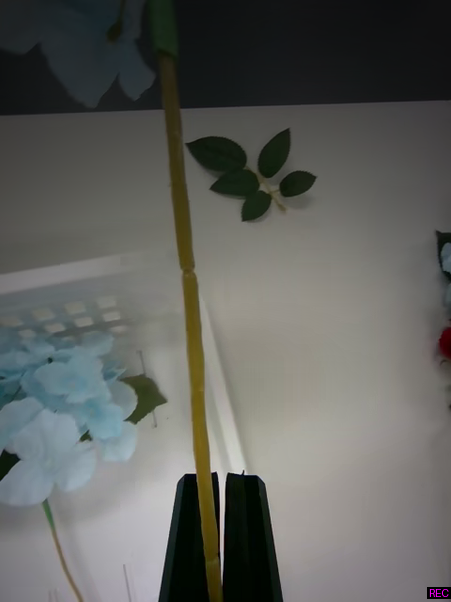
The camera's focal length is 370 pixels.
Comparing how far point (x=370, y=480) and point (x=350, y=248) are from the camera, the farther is point (x=350, y=248).
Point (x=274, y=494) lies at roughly 36.0 cm from the camera.
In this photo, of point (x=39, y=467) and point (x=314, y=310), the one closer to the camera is point (x=39, y=467).
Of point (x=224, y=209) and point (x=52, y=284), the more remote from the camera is point (x=224, y=209).
